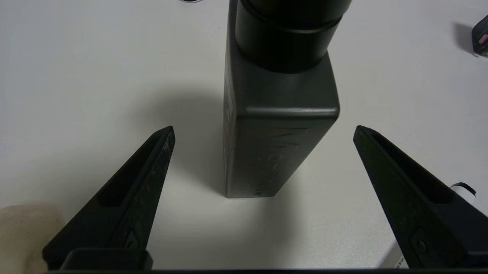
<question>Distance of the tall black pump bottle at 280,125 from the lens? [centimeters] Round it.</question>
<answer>8 cm</answer>
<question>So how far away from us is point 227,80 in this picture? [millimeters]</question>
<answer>92 mm</answer>
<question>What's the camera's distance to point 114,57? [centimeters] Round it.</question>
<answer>21 cm</answer>
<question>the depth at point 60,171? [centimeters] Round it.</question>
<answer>16 cm</answer>
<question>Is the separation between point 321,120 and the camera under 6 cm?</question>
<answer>no</answer>
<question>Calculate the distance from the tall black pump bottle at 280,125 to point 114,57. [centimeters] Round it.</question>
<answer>19 cm</answer>
